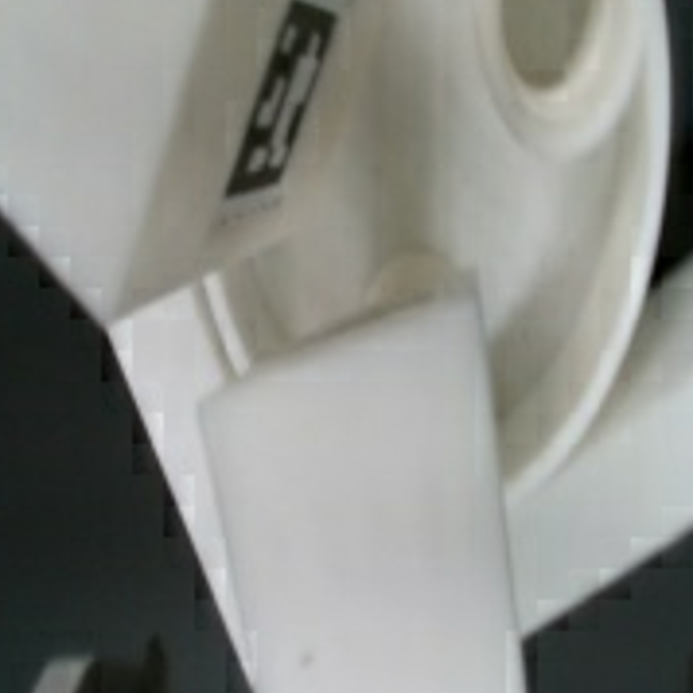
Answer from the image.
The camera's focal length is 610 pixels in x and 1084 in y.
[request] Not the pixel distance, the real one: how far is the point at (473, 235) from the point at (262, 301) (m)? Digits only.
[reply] 0.055
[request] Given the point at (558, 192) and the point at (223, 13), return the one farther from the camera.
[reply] point at (558, 192)
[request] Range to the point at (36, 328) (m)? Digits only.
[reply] 0.179
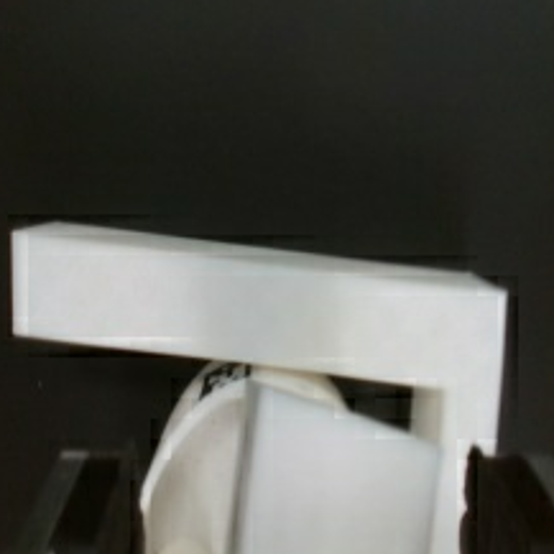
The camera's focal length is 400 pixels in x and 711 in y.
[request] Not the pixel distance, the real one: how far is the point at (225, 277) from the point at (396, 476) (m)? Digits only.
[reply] 0.076
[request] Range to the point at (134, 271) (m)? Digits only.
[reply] 0.134
